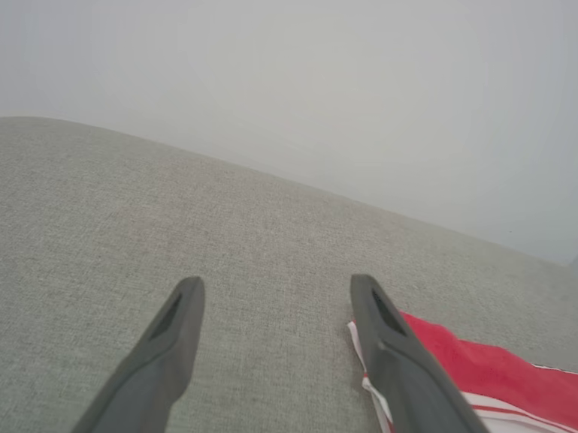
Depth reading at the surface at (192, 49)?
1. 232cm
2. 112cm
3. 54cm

3.

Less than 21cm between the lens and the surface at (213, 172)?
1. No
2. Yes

1.

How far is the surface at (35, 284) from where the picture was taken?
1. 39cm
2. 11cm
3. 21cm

3.

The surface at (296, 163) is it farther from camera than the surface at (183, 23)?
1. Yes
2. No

1.

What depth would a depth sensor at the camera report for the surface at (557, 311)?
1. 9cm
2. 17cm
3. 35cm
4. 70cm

3.

